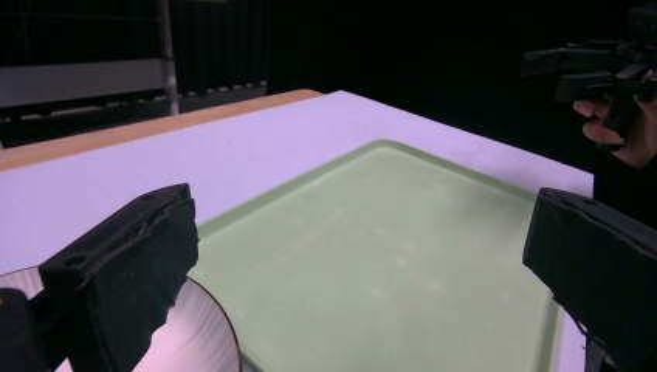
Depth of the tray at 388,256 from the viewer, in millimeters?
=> The depth is 298 millimeters.
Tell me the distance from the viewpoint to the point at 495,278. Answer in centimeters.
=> Its depth is about 29.3 centimeters.
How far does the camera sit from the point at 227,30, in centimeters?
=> It's 230.8 centimeters away.
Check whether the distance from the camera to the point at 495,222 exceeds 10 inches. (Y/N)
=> Y
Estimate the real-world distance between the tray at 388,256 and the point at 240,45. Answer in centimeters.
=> 249.8 centimeters
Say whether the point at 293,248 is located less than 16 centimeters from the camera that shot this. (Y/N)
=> N
